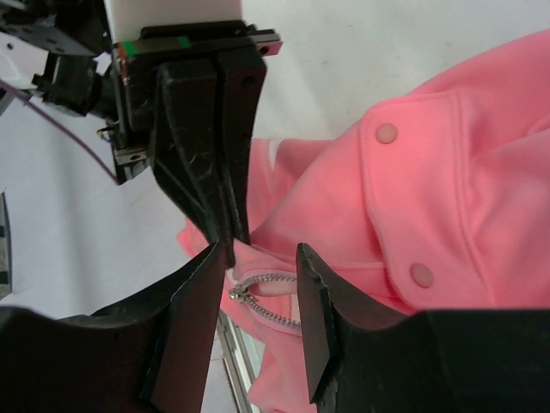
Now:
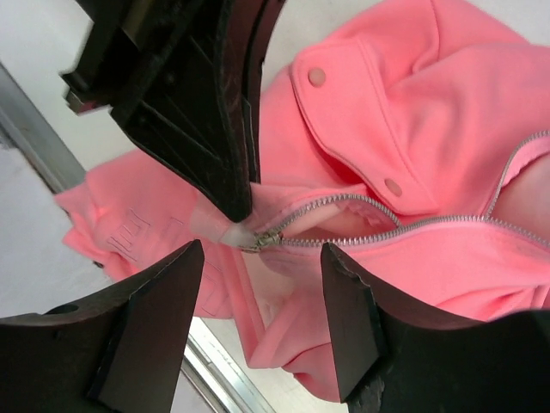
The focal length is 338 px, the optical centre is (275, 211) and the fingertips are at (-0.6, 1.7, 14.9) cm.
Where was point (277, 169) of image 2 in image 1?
[309, 225]
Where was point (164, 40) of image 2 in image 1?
[152, 122]
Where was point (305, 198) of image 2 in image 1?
[262, 268]
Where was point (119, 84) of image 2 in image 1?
[145, 147]
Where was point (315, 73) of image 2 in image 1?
[385, 129]
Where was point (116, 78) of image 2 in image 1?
[141, 143]
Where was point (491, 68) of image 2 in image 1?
out of view
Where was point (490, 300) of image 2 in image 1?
out of view
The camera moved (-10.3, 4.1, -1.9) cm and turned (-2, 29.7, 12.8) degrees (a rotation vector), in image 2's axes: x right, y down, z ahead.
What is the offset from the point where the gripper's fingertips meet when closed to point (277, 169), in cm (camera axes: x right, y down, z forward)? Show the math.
In image 1: (309, 225)
Lens distortion: small
Corrected for the turn = (309, 225) rotated by (2, -29.7, -12.8) degrees = (128, 226)
Shift in x = 128 − 277 = -149 px
Pixels from centre = 128 − 275 = -147 px
Depth = (focal length × move right − pixels from centre × move ahead) ÷ shift = (338 × (-10.3) − (-147) × (-1.9)) ÷ (-149) = (-3481.4 − 279.3) ÷ (-149) = -3760.7 ÷ (-149) = 25.2 cm
Right of the camera = (x − centre x) × depth ÷ focal length = (277 − 275) × 25.2 ÷ 338 = 0.1 cm
Down from the camera = (y − centre y) × depth ÷ focal length = (169 − 211) × 25.2 ÷ 338 = -3.1 cm
From the fingertips = (right, down, depth) − fingertips = (0.1, -3.1, 25.2) − (-0.6, 1.7, 14.9) = (0.7, -4.8, 10.3) cm
If I closed now, would that point be between the fingertips? no
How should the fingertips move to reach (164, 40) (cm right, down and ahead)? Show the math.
In image 1: (152, 122)
Lens distortion: small
Corrected for the turn = (152, 122) rotated by (2, -29.7, -12.8) degrees = (-158, 133)
Shift in x = -158 − 164 = -322 px
Pixels from centre = -158 − 275 = -433 px
Depth = (focal length × move right − pixels from centre × move ahead) ÷ shift = (338 × (-10.3) − (-433) × (-1.9)) ÷ (-322) = (-3481.4 − 822.7) ÷ (-322) = -4304.1 ÷ (-322) = 13.4 cm
Right of the camera ≈ -4.5 cm
Down from the camera ≈ -6.9 cm
From the fingertips = (right, down, depth) − fingertips = (-4.5, -6.9, 13.4) − (-0.6, 1.7, 14.9) = (-3.9, -8.6, -1.5) cm
If I closed now, would that point be between the fingertips? no
